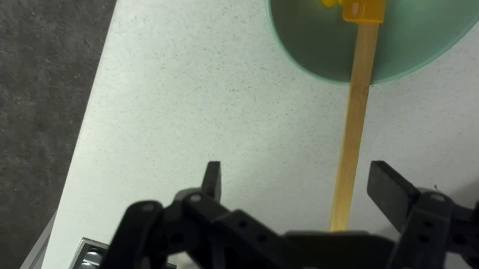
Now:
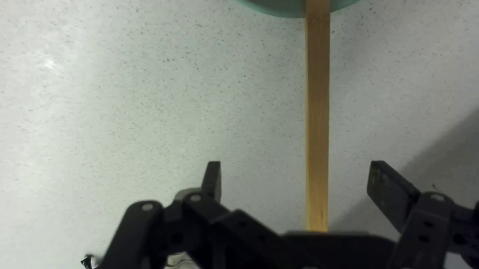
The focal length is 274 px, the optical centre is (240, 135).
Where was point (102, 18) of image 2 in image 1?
[191, 55]
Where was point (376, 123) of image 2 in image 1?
[402, 165]
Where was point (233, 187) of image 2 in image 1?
[264, 198]
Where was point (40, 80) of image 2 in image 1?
[135, 92]
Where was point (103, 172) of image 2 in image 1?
[161, 167]
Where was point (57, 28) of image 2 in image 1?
[157, 58]
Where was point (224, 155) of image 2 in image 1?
[261, 169]
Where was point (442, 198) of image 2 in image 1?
on the gripper
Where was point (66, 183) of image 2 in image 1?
[131, 170]
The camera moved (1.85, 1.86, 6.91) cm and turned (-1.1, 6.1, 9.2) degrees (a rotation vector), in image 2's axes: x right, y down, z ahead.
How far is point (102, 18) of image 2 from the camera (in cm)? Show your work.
Match in image 1: (191, 55)
Lens distortion: small
Without the rotation = (191, 55) rotated by (1.1, -6.1, -9.2) degrees = (147, 59)
Disparity in x = 147 - 102 = 45 px
Pixels from centre = 147 - 240 = -93 px
Depth = (focal length · move right - pixels from centre · move ahead) / disparity = (274 · 1.85 - (-93) · 6.91) / 45 = (506.9 - (-642.63)) / 45 = 1149.53 / 45 = 25.5 cm
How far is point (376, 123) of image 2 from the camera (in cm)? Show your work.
Match in image 1: (402, 165)
Lens distortion: small
Without the rotation = (402, 165) rotated by (1.1, -6.1, -9.2) degrees = (367, 136)
Disparity in y = 136 - 123 = 13 px
Pixels from centre = 136 - 135 = 1 px
Depth = (focal length · move down - pixels from centre · move ahead) / disparity = (274 · 1.86 - 1 · 6.91) / 13 = (509.64 - 6.91) / 13 = 502.73 / 13 = 38.7 cm
